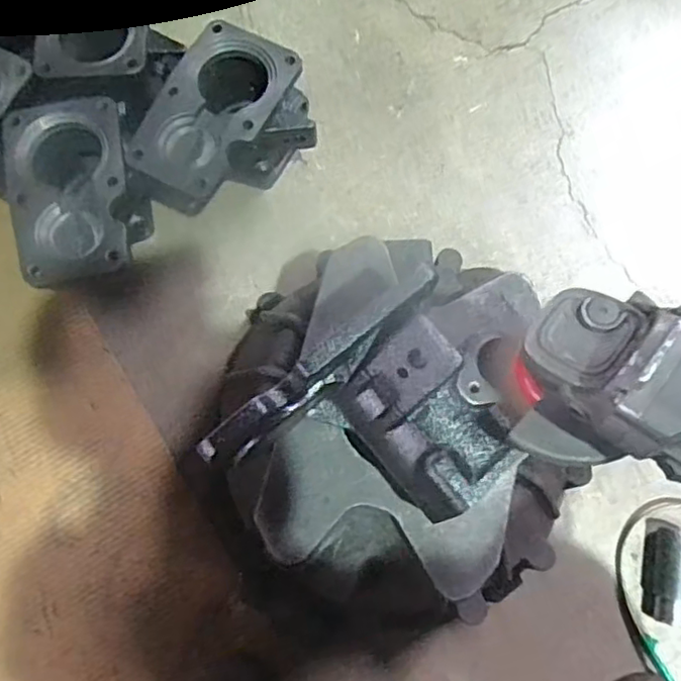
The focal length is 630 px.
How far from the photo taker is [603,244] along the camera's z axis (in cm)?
72.4

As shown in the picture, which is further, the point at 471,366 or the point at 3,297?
the point at 3,297

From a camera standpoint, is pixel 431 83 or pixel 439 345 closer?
pixel 439 345

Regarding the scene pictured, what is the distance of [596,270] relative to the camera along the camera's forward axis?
2.337 feet

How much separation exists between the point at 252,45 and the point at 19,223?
0.930ft

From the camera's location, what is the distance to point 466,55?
0.789 m

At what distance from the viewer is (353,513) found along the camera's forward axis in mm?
476

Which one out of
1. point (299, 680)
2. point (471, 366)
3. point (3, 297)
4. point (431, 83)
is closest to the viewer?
point (471, 366)

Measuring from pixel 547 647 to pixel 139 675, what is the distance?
0.387 m

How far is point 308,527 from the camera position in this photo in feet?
1.496

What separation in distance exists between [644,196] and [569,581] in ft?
1.457

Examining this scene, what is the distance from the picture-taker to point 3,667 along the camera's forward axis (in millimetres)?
583

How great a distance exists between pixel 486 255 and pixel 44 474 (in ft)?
1.717

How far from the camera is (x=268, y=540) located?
45.1 centimetres

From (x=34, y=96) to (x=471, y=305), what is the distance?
1.595 ft

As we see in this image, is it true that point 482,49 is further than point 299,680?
Yes

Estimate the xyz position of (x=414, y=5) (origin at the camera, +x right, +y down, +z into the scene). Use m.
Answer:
(0.096, -0.432, 0.811)

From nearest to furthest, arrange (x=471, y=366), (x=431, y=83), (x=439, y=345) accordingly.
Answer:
1. (x=439, y=345)
2. (x=471, y=366)
3. (x=431, y=83)

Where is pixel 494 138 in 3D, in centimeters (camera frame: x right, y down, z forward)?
(18.6, -24.3, 75.9)

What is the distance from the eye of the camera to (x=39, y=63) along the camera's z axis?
63.2 centimetres

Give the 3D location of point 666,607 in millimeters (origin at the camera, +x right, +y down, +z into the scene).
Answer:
(306, 251, 590)

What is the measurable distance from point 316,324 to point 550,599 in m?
0.365

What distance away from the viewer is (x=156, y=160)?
0.606 meters
